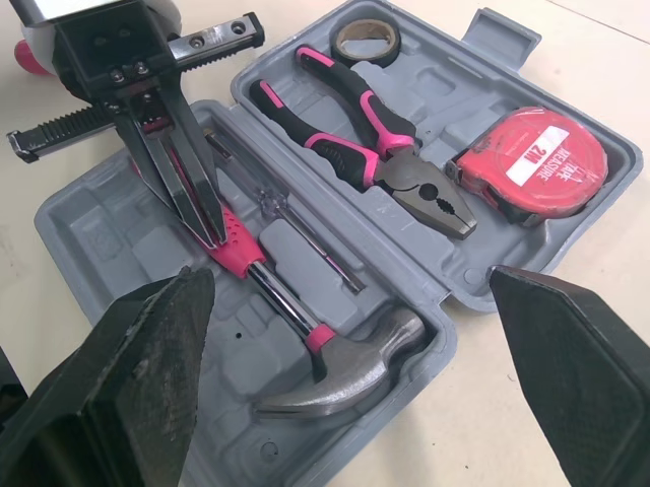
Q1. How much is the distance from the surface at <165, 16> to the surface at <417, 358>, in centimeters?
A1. Straight line: 18.5 centimeters.

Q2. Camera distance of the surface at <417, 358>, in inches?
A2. Maybe 6.3 inches.

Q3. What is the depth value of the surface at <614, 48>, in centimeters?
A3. 24.4 centimeters.

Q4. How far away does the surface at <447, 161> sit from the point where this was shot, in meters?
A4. I'd estimate 0.204 meters.

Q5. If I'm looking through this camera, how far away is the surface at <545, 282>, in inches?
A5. Its depth is about 3.0 inches.

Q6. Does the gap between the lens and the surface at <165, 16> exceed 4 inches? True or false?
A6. true

